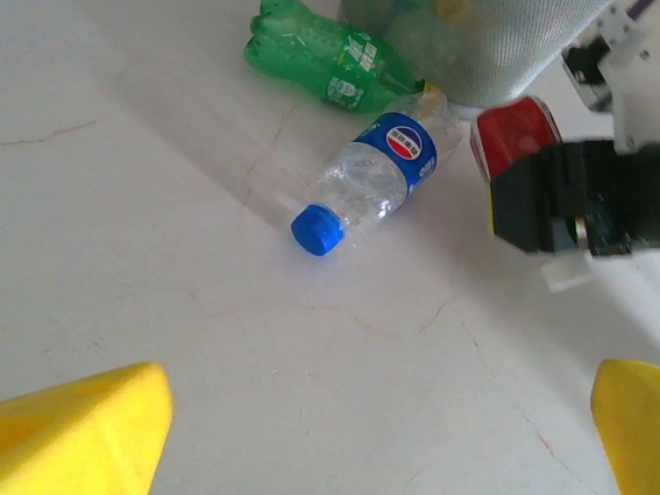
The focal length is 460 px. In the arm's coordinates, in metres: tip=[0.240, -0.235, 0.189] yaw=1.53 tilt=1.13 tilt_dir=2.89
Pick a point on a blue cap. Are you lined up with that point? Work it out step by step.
Blue cap: pixel (317, 227)
Where the gripper would land if it went straight down: (238, 481)
Error right in the picture ≈ 0.019 m
Error up in the picture ≈ 0.133 m
Picture right, in the arm's axes = (cos(yaw), sin(yaw)) = (cos(1.53), sin(1.53)) = (0.041, 0.999)
Picture up, in the arm's axes = (-sin(yaw), cos(yaw)) = (-0.999, 0.041)
Move = error right · picture right + error up · picture up = 0.019 · (0.041, 0.999) + 0.133 · (-0.999, 0.041) = (-0.132, 0.024) m
Target = tip + move = (0.240, -0.235) + (-0.132, 0.024) = (0.108, -0.211) m
Length of the move = √((-0.132)² + 0.024²) = 0.134 m
Lined up (within 0.02 m)? 0.134 ≥ 0.02, so no
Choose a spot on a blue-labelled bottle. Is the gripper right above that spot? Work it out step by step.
Blue-labelled bottle: pixel (381, 168)
Where the gripper would land if it went straight down: (238, 481)
Error right in the picture ≈ 0.053 m
Error up in the picture ≈ 0.176 m
Picture right, in the arm's axes = (cos(yaw), sin(yaw)) = (cos(1.53), sin(1.53)) = (0.041, 0.999)
Picture up, in the arm's axes = (-sin(yaw), cos(yaw)) = (-0.999, 0.041)
Move = error right · picture right + error up · picture up = 0.053 · (0.041, 0.999) + 0.176 · (-0.999, 0.041) = (-0.174, 0.060) m
Target = tip + move = (0.240, -0.235) + (-0.174, 0.060) = (0.066, -0.175) m
Length of the move = √((-0.174)² + 0.060²) = 0.184 m
Lined up (within 0.02 m)? 0.184 ≥ 0.02, so no
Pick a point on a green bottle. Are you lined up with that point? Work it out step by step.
Green bottle: pixel (350, 69)
Where the gripper would land if it went straight down: (238, 481)
Error right in the picture ≈ 0.029 m
Error up in the picture ≈ 0.269 m
Picture right, in the arm's axes = (cos(yaw), sin(yaw)) = (cos(1.53), sin(1.53)) = (0.041, 0.999)
Picture up, in the arm's axes = (-sin(yaw), cos(yaw)) = (-0.999, 0.041)
Move = error right · picture right + error up · picture up = 0.029 · (0.041, 0.999) + 0.269 · (-0.999, 0.041) = (-0.268, 0.040) m
Target = tip + move = (0.240, -0.235) + (-0.268, 0.040) = (-0.028, -0.195) m
Length of the move = √((-0.268)² + 0.040²) = 0.271 m
Lined up (within 0.02 m)? 0.271 ≥ 0.02, so no
